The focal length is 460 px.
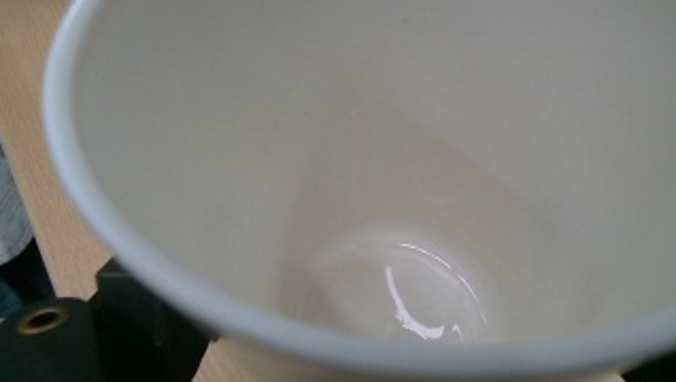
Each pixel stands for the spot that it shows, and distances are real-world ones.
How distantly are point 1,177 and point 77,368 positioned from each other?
1.023 feet

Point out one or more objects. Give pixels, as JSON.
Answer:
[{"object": "empty cup", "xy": [453, 132]}]

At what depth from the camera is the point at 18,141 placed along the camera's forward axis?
231 mm

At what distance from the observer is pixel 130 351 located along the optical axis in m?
0.069

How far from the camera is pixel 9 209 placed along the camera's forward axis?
28.9 cm

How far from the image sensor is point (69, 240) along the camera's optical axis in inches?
7.72

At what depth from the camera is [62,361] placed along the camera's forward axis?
0.057 metres

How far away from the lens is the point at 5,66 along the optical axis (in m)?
0.264

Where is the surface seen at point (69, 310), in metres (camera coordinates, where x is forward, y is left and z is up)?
(0.066, 0.038, -0.017)

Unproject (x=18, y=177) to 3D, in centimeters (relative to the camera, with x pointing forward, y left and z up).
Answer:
(21.7, 14.9, 0.7)

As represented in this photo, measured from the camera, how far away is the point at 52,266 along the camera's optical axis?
19.0cm

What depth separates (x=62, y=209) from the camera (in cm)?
20.6
